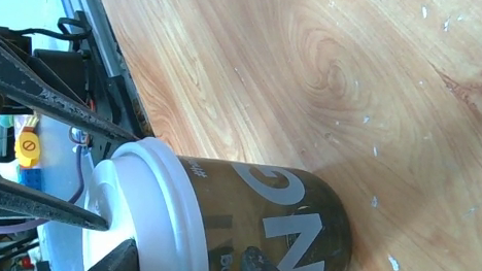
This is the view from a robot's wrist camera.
1. how far is the cup at pixel [199, 208] off the gripper centerline, left or right?
0.3 cm to the right
2. Approach-axis distance from fingertips to the cup at pixel [199, 208], please.
0.8 cm
3. How much further along its pointing direction must the tool tip go to reach the level of the white lid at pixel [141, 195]?
1.0 cm
4. Q: lateral offset of the white lid from the end effector's fingertips.
1.6 cm to the left
